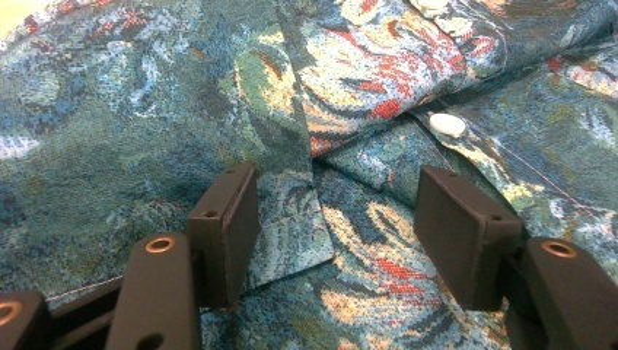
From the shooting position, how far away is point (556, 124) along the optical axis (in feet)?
0.438

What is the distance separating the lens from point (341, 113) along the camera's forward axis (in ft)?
0.420

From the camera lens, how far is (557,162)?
0.125 m

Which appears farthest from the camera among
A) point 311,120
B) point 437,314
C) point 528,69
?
point 528,69

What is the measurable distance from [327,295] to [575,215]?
0.276 feet

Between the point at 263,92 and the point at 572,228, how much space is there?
11.3cm

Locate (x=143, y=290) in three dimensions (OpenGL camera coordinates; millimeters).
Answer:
(-30, -21, -57)

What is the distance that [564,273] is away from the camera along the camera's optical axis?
60 mm

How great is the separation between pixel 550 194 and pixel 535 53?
0.073m

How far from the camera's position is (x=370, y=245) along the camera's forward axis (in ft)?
0.315

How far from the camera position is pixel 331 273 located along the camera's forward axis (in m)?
0.093

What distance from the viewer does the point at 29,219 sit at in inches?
3.47

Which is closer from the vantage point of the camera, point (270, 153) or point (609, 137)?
point (270, 153)

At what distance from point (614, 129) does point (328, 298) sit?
136 mm

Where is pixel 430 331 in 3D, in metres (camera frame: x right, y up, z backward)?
(0.039, -0.050, -0.099)

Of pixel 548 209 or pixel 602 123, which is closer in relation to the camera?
pixel 548 209

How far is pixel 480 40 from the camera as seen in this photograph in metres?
0.143

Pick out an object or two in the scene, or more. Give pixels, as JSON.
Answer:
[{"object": "shirt", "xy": [365, 94]}, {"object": "white button", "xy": [446, 124]}]
